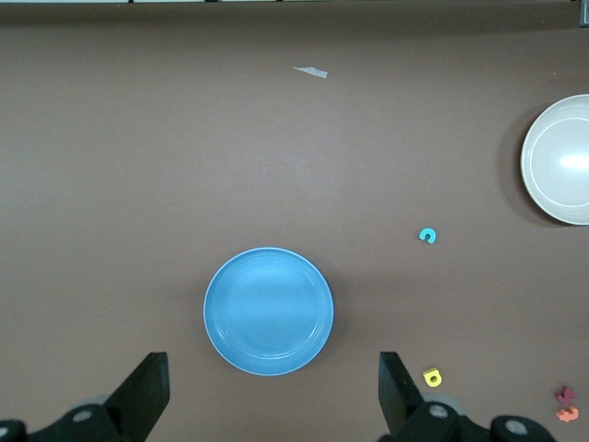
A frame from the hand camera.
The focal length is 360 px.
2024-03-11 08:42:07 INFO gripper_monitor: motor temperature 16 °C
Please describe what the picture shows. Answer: The picture shows a blue plate, part of a white dish and a few small colourful pieces on a plain brownish-grey surface, with dark gripper fingers at the bottom edge.
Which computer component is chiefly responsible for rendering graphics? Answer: The graphics processing unit (GPU).
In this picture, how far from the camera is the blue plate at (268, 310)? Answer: 56.0 cm
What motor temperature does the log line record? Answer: 16 °C
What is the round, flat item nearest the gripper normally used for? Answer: It is normally used for serving or holding food.
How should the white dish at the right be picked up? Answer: Gently, by its rim.
